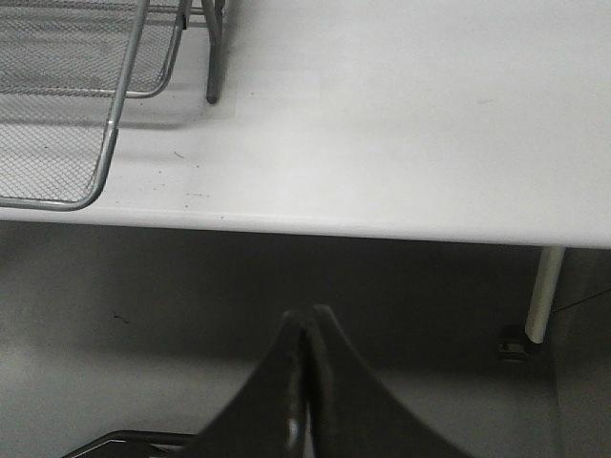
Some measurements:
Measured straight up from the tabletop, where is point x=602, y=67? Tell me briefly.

Its height is 0 mm.

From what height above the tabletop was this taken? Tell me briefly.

The camera is at 355 mm.

